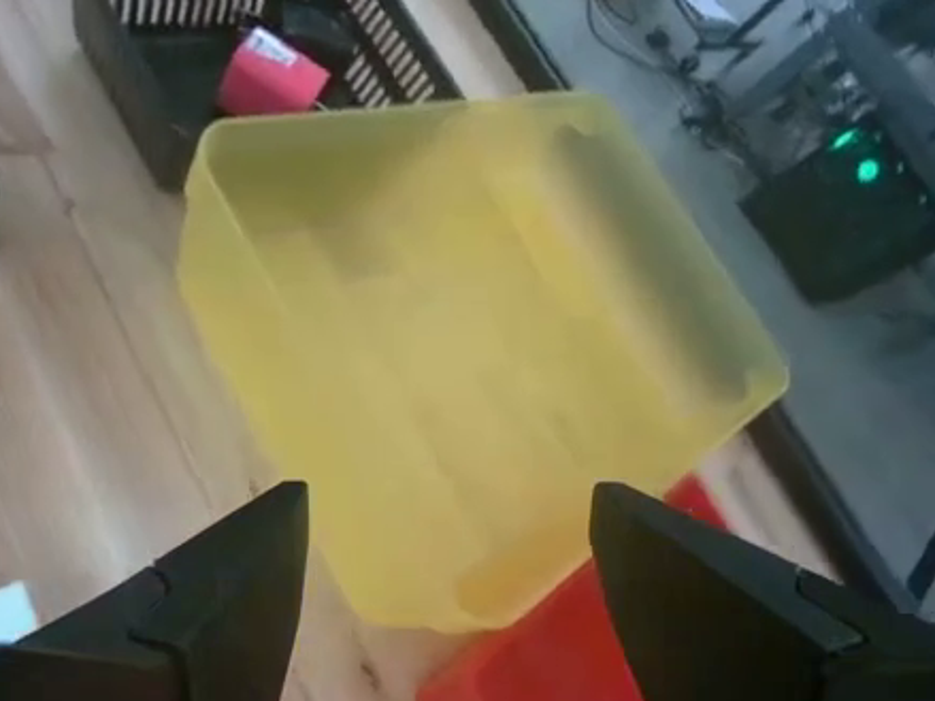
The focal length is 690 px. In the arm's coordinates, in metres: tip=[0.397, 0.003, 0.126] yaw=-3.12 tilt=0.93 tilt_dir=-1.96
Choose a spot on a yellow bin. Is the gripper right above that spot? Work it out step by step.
Yellow bin: at (471, 344)
Spot straight below the gripper: (204, 621)
Offset right in the image ≈ 0.117 m
Offset up in the image ≈ 0.141 m
Image right, in the arm's axes = (cos(yaw), sin(yaw)) = (cos(-3.12), sin(-3.12)) = (-1.000, -0.022)
Image up, in the arm's axes = (-sin(yaw), cos(yaw)) = (0.022, -1.000)
Move = offset right · image right + offset up · image up = 0.117 · (-1.000, -0.022) + 0.141 · (0.022, -1.000) = (-0.114, -0.144) m
Target = tip + move = (0.397, 0.003) + (-0.114, -0.144) = (0.283, -0.141) m
Length of the move = √((-0.114)² + (-0.144)²) = 0.184 m
Lined up (within 0.02 m)? 0.184 ≥ 0.02, so no
